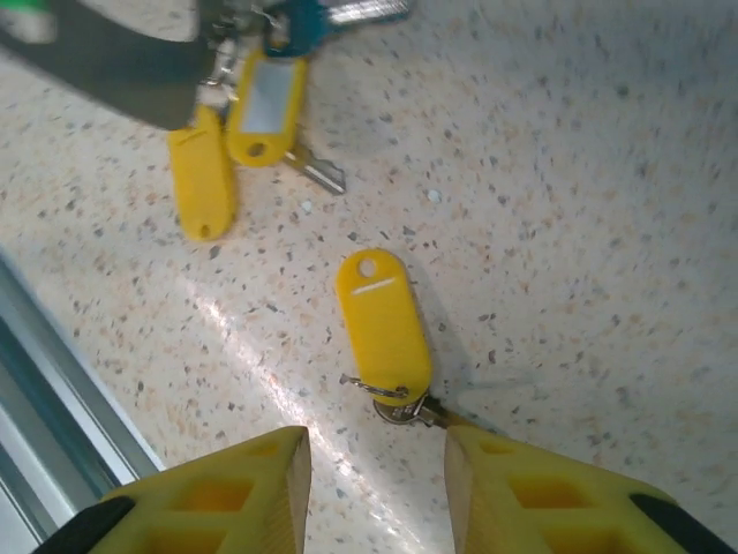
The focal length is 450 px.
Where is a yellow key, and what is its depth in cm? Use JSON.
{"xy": [373, 287], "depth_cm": 14.0}
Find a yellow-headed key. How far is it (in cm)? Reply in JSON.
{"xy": [201, 162], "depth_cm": 15.3}
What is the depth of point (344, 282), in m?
0.142
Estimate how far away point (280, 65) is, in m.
0.151
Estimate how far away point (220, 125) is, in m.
0.155
